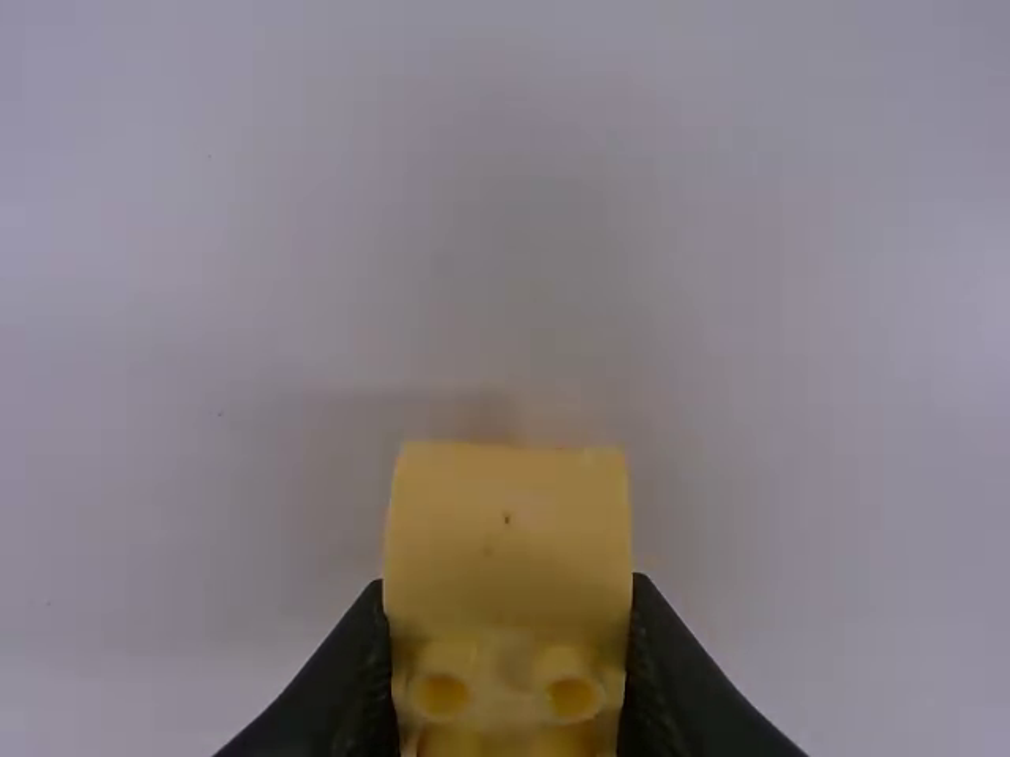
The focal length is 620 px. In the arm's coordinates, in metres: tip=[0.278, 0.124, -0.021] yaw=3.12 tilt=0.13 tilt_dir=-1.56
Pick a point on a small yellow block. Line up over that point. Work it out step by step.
Small yellow block: pixel (507, 536)
Spot straight below the gripper: (511, 612)
Gap right in the image ≈ 0.000 m
Gap up in the image ≈ 0.020 m
Image right, in the arm's axes = (cos(yaw), sin(yaw)) = (cos(3.12), sin(3.12)) = (-1.000, 0.022)
Image up, in the arm's axes = (-sin(yaw), cos(yaw)) = (-0.022, -1.000)
Move = gap right * image right + gap up * image up = 0.000 * (-1.000, 0.022) + 0.020 * (-0.022, -1.000) = (0.000, -0.020) m
Goal = tip + move = (0.278, 0.124) + (0.000, -0.020) = (0.278, 0.104) m
Length of the move = sqrt(0.000^2 + (-0.020)^2) = 0.02000 m
Lined up before the move (within 0.02 m)? 0.02000 >= 0.02, so no
